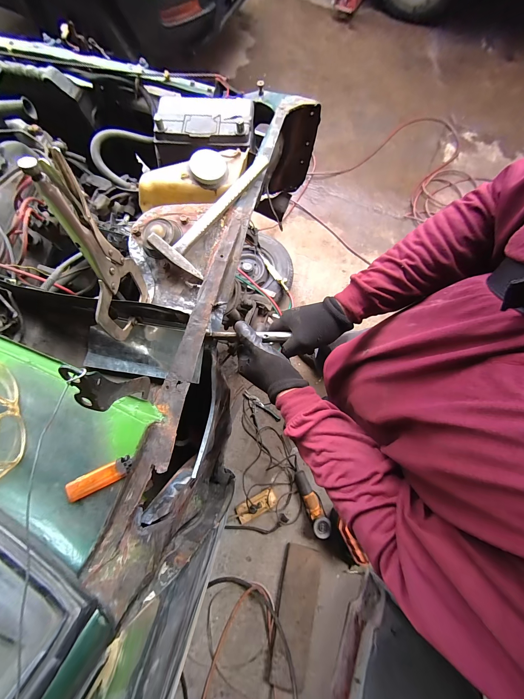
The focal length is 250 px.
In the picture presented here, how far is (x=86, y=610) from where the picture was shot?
0.27 metres

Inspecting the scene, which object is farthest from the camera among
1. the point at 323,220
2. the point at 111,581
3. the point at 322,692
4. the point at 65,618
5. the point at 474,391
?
the point at 323,220

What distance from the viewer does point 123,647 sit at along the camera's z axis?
0.29m

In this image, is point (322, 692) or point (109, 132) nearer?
point (109, 132)

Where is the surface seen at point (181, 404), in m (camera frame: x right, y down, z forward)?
(-0.121, 0.082, 0.382)

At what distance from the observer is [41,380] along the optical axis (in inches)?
13.74

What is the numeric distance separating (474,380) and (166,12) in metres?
2.47

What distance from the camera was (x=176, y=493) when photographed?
432mm

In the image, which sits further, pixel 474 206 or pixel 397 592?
pixel 474 206

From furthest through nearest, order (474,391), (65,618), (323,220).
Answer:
(323,220)
(65,618)
(474,391)

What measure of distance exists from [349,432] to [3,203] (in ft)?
3.18

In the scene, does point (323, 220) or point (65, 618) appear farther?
point (323, 220)

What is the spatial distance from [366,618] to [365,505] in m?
1.24

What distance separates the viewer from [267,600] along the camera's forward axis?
3.656 ft

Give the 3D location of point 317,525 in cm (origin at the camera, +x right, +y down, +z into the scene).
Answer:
(25.1, 80.2, 115.5)

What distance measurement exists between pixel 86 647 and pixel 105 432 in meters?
0.21

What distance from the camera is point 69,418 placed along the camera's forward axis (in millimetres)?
341

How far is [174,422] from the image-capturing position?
374 millimetres

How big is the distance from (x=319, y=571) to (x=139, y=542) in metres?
1.20

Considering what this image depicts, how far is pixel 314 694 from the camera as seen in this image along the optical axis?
103.3 centimetres

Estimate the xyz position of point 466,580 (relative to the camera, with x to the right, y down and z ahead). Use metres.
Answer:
(0.166, 0.187, 0.205)

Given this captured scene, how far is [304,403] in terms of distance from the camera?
15.08 inches

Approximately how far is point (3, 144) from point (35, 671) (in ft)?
3.43
